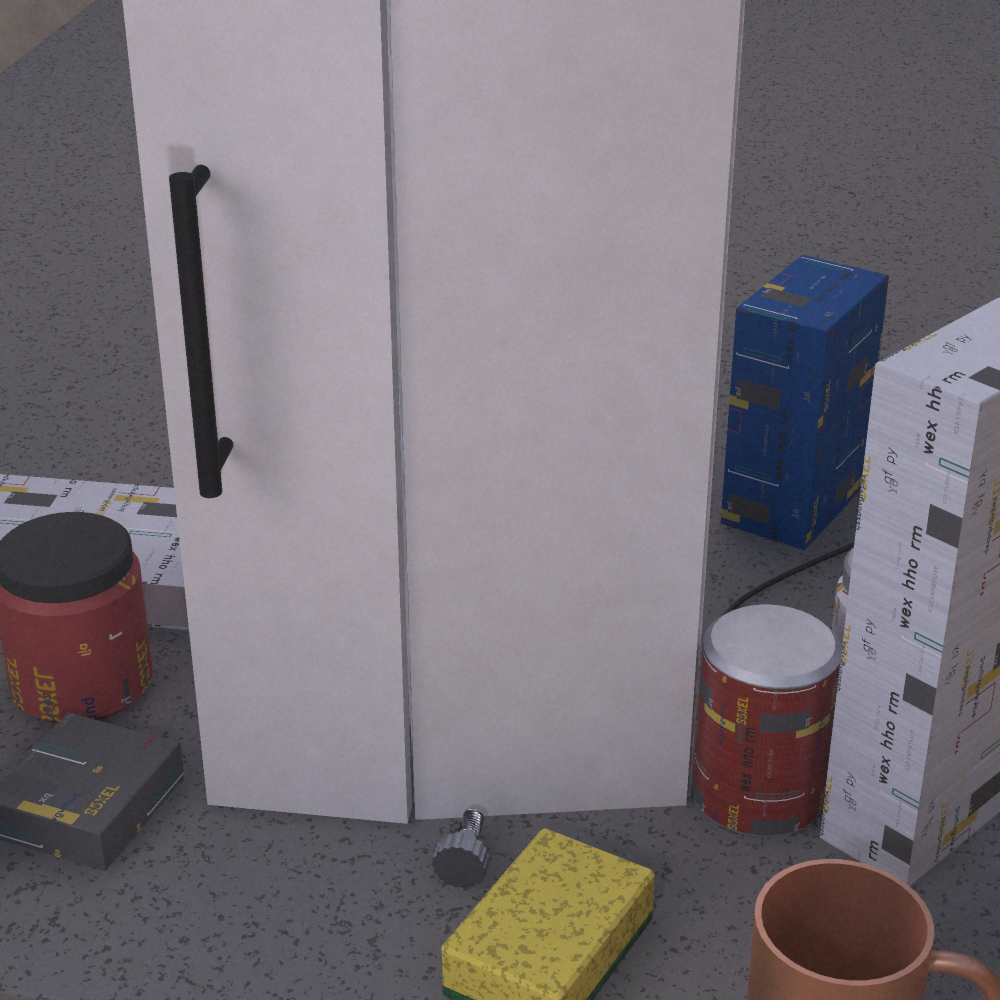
The image puts the jar at (73, 617) at a depth of 42.1 inches.
The camera's distance to the can at (765, 719) comes out to 38.7 inches.
Between the spot at (970, 127) and the sponge at (549, 925), the object deeper in the scene is the spot at (970, 127).
The estimated depth of the box at (87, 790) from the camera is 40.2 inches.
Looking through the camera, the spot at (187, 668) is about 45.7 inches away.
The image puts the spot at (83, 488) at a depth of 50.4 inches.
